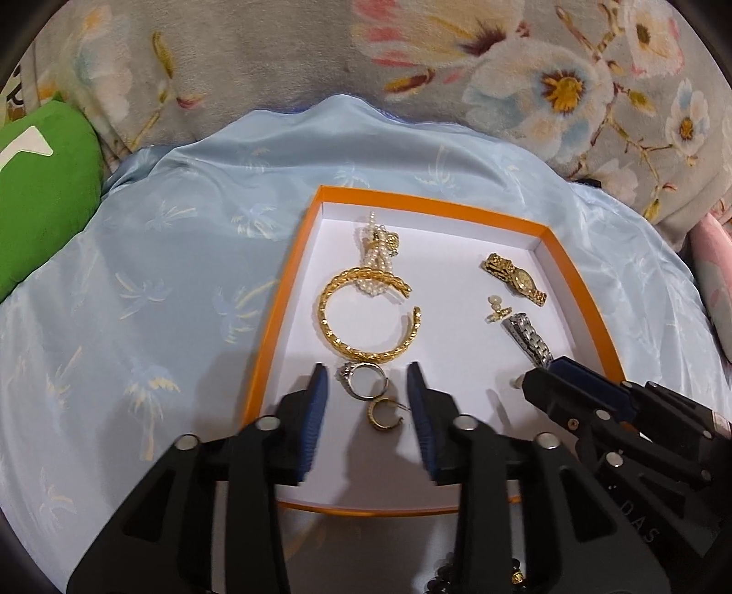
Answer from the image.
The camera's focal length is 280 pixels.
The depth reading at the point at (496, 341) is 0.16 m.
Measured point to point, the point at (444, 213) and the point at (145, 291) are 0.23 m apart.
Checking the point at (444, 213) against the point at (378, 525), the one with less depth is the point at (378, 525).
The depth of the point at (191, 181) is 0.23 m.
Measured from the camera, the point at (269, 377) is 0.12 m away.
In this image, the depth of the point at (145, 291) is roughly 0.15 m.
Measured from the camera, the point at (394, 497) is 0.10 m away.
